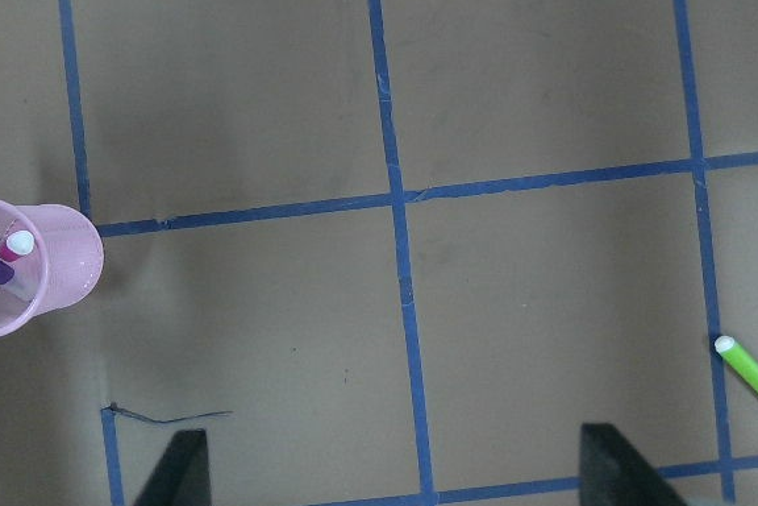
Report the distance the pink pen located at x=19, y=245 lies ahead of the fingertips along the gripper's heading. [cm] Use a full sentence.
Along the tool axis, the pink pen located at x=19, y=245 sits beyond the tool tip by 21.2 cm.
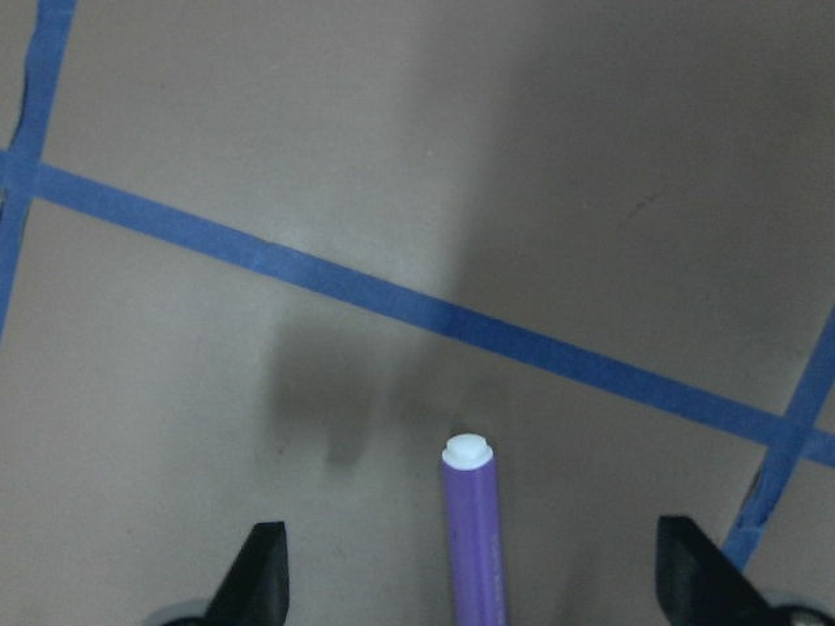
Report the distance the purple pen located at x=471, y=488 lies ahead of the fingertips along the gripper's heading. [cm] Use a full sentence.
Along the tool axis, the purple pen located at x=471, y=488 sits beyond the tool tip by 1.7 cm.
